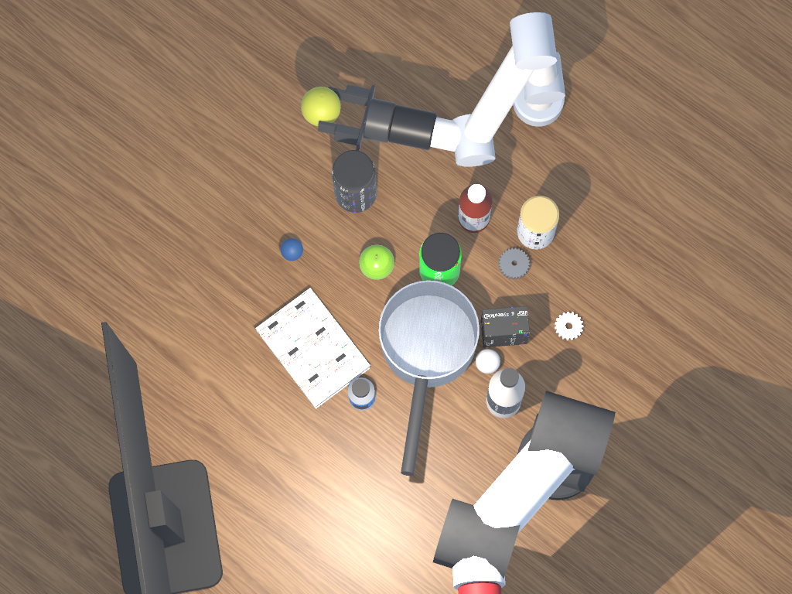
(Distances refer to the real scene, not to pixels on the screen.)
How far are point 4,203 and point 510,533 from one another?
1125 millimetres

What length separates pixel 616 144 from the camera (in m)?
3.55

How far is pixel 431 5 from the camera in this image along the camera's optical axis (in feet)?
11.84

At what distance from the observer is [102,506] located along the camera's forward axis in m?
3.42

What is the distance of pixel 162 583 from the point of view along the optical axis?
3174 mm

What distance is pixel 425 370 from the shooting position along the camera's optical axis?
11.346ft

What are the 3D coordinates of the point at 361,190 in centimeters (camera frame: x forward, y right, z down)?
(339.7, -5.8, -18.0)

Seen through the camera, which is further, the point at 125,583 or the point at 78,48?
the point at 78,48

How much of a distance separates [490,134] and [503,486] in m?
0.67

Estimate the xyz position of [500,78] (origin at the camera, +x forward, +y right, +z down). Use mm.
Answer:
(3303, 172, -360)

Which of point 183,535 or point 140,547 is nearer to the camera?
point 140,547

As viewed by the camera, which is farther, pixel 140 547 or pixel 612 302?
pixel 612 302

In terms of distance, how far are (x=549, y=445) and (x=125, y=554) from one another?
2.633ft

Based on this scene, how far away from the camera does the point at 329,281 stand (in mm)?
3498

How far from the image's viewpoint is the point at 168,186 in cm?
353.9

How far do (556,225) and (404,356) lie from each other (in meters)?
0.35

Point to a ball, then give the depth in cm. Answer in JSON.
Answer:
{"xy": [487, 361], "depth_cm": 342.2}

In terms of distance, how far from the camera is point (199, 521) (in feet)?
11.15
